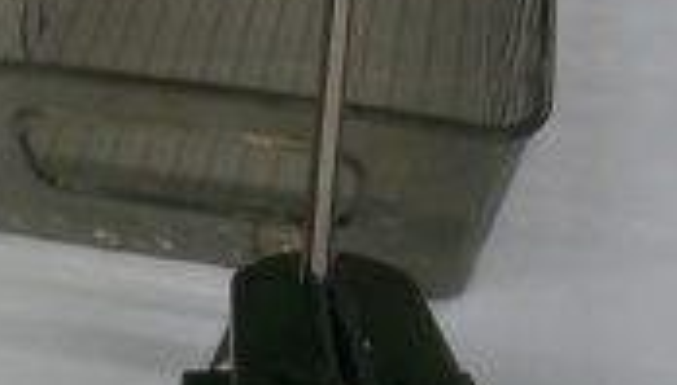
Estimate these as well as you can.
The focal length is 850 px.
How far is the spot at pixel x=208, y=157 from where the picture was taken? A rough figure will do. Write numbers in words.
two hundred sixteen millimetres
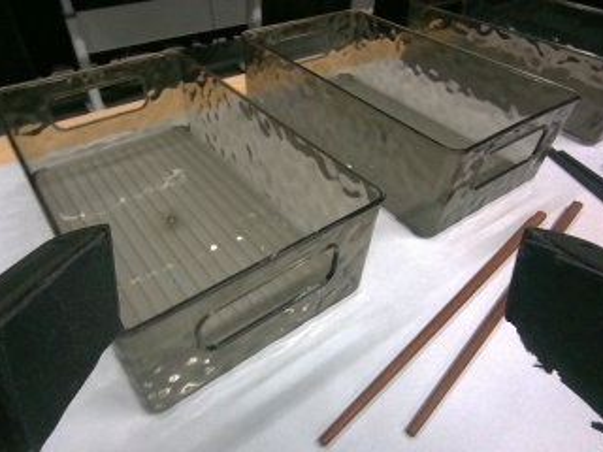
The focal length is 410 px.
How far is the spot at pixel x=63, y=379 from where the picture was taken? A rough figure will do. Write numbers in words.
sixty-eight millimetres
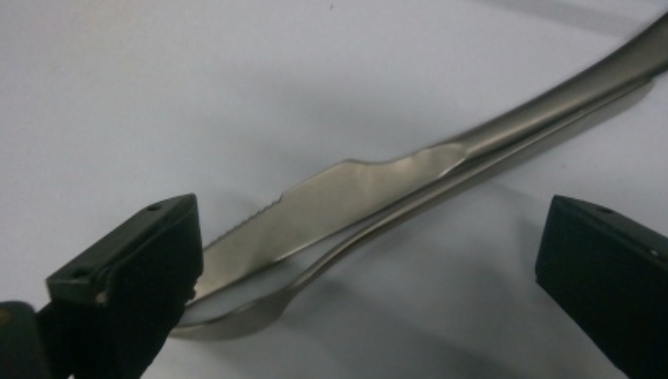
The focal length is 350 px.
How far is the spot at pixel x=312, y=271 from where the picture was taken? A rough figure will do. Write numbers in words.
one hundred seventeen millimetres
